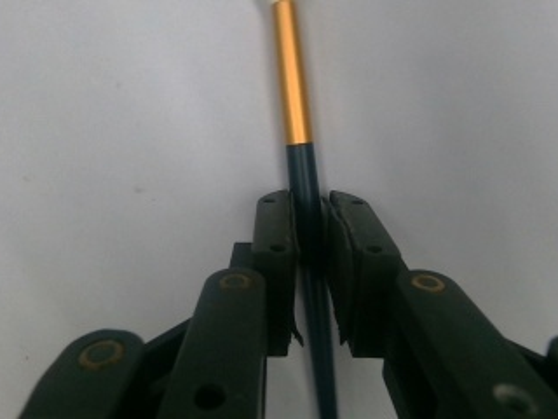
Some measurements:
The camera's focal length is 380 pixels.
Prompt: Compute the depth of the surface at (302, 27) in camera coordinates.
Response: Roughly 10.0 centimeters from the viewpoint.

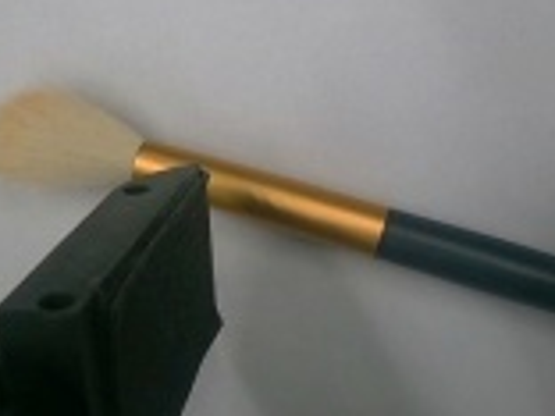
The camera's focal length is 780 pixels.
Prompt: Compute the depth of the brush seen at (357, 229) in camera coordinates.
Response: Roughly 11.3 centimeters from the viewpoint.

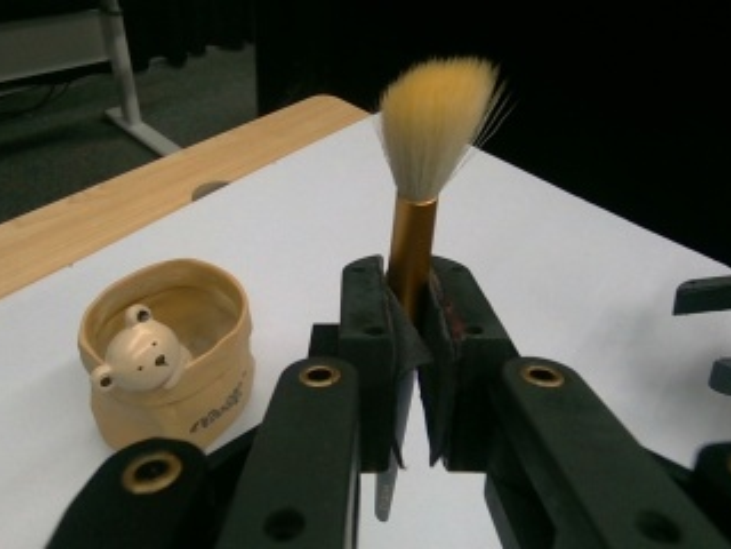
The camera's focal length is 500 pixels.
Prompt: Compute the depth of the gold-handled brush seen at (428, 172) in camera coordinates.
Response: Roughly 8.6 centimeters from the viewpoint.

